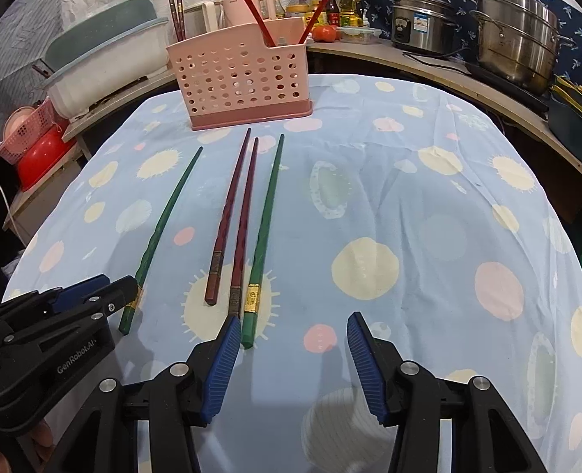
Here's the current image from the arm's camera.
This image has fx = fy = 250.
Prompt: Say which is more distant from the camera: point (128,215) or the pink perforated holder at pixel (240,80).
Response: pink perforated holder at pixel (240,80)

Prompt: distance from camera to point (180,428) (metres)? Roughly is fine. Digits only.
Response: 0.05

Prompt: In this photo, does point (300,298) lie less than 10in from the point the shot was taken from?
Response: Yep.

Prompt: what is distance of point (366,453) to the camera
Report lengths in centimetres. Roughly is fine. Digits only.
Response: 9

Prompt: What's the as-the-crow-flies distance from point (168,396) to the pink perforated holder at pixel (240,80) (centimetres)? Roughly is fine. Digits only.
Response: 35

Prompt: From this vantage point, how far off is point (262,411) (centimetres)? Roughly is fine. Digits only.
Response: 11

